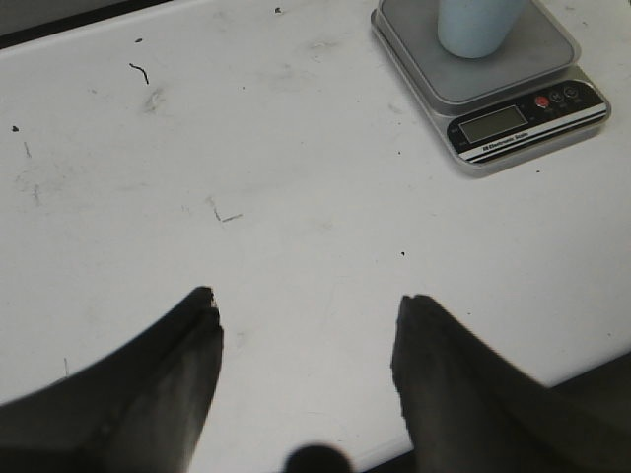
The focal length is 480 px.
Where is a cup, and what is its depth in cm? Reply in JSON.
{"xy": [474, 27], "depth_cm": 38.6}
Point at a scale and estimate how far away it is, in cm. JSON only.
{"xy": [503, 108], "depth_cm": 41.5}
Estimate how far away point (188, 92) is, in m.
0.467
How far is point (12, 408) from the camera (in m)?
0.067
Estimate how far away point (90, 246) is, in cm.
39.3
